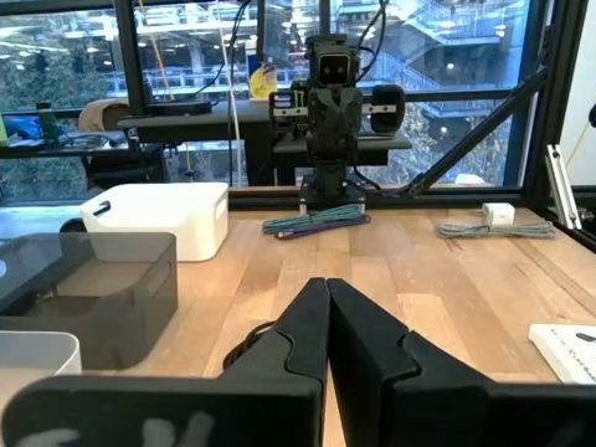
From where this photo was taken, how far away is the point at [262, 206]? approximately 0.775 meters
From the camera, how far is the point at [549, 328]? approximately 0.371 meters
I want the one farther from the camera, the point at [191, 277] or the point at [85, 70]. the point at [85, 70]
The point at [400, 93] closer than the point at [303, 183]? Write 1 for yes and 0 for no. 1
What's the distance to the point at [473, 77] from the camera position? approximately 3.149 meters
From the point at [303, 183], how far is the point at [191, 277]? approximately 0.377 meters
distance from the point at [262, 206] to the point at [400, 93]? approximately 0.332 meters
